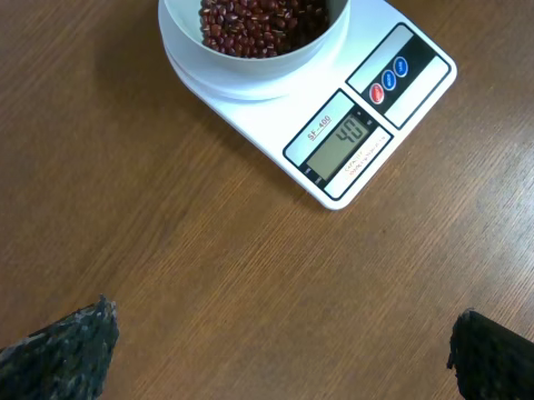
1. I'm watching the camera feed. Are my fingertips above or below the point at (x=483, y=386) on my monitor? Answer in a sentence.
The fingertips appear above the point at (x=483, y=386) in the frame.
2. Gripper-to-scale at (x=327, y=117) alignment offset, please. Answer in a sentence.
Go 29 mm to the right and 9 mm up.
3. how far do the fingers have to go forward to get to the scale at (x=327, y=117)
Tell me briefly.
About 203 mm.
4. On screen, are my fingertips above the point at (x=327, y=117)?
No.
